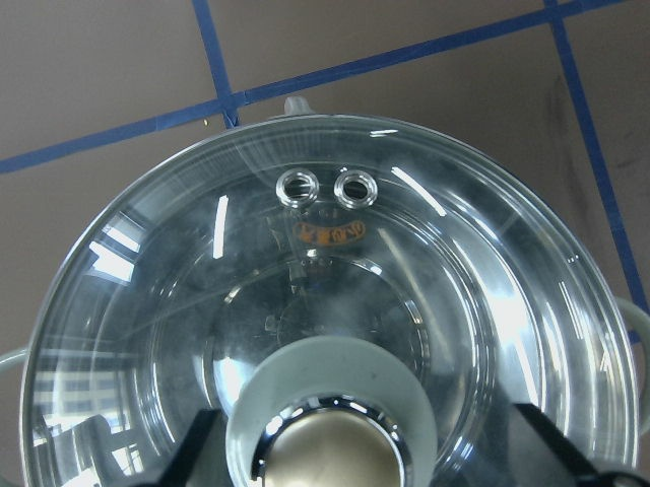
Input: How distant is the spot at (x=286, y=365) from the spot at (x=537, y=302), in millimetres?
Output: 114 millimetres
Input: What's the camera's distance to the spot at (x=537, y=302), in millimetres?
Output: 198 millimetres
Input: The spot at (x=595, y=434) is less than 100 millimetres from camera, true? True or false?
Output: false
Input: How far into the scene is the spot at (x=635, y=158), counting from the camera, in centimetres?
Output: 33.5 centimetres
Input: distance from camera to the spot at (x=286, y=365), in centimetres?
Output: 14.7 centimetres
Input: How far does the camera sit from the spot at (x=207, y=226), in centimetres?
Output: 21.0 centimetres
